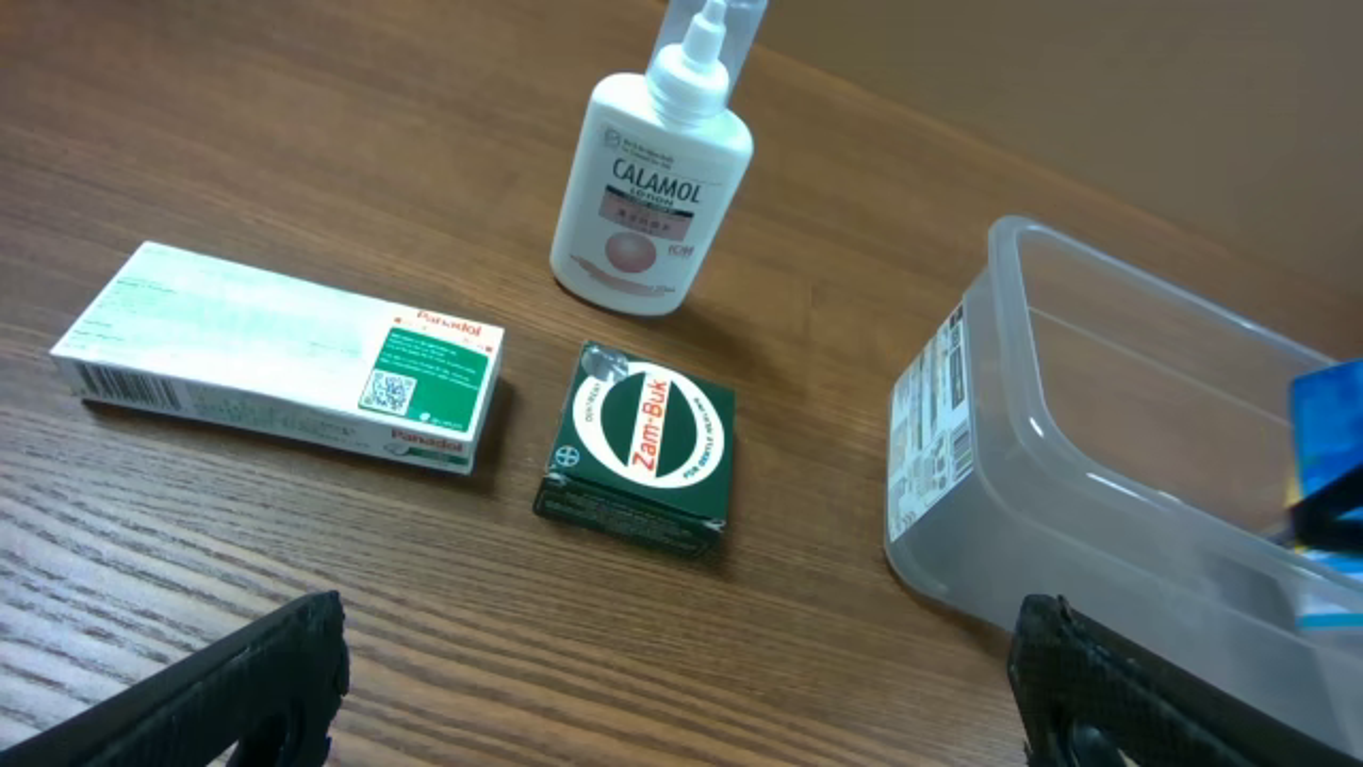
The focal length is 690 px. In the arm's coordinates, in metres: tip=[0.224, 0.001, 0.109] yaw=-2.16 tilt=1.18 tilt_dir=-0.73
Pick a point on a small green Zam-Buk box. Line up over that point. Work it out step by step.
Small green Zam-Buk box: pixel (642, 459)
Spot straight below the gripper: below the image
Gap right in the image ~ 0.019 m
Gap up in the image ~ 0.096 m
Image right, in the arm's axes = (cos(yaw), sin(yaw)) = (cos(-2.16), sin(-2.16)) = (-0.556, -0.831)
Image up, in the arm's axes = (-sin(yaw), cos(yaw)) = (0.831, -0.556)
Move = gap right * image right + gap up * image up = 0.019 * (-0.556, -0.831) + 0.096 * (0.831, -0.556) = (0.069, -0.069) m
Goal = tip + move = (0.224, 0.001) + (0.069, -0.069) = (0.293, -0.068) m
Length of the move = sqrt(0.069**2 + (-0.069)**2) = 0.098 m
Lined up already (within 0.02 m)? 0.098 >= 0.02, so no
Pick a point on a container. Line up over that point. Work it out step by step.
Container: pixel (1091, 480)
Spot straight below the gripper: below the image
Gap right in the image ~ 0.119 m
Gap up in the image ~ 0.060 m
Image right, in the arm's axes = (cos(yaw), sin(yaw)) = (cos(-2.16), sin(-2.16)) = (-0.556, -0.831)
Image up, in the arm's axes = (-sin(yaw), cos(yaw)) = (0.831, -0.556)
Move = gap right * image right + gap up * image up = 0.119 * (-0.556, -0.831) + 0.060 * (0.831, -0.556) = (-0.016, -0.132) m
Goal = tip + move = (0.224, 0.001) + (-0.016, -0.132) = (0.208, -0.131) m
Length of the move = sqrt((-0.016)**2 + (-0.132)**2) = 0.133 m
Lined up already (within 0.02 m)? 0.133 >= 0.02, so no
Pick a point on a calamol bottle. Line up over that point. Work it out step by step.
Calamol bottle: pixel (665, 145)
Spot straight below the gripper: below the image
Gap right in the image ~ 0.006 m
Gap up in the image ~ 0.186 m
Image right, in the arm's axes = (cos(yaw), sin(yaw)) = (cos(-2.16), sin(-2.16)) = (-0.556, -0.831)
Image up, in the arm's axes = (-sin(yaw), cos(yaw)) = (0.831, -0.556)
Move = gap right * image right + gap up * image up = 0.006 * (-0.556, -0.831) + 0.186 * (0.831, -0.556) = (0.151, -0.108) m
Goal = tip + move = (0.224, 0.001) + (0.151, -0.108) = (0.375, -0.107) m
Length of the move = sqrt(0.151**2 + (-0.108)**2) = 0.186 m
Lined up already (within 0.02 m)? 0.186 >= 0.02, so no
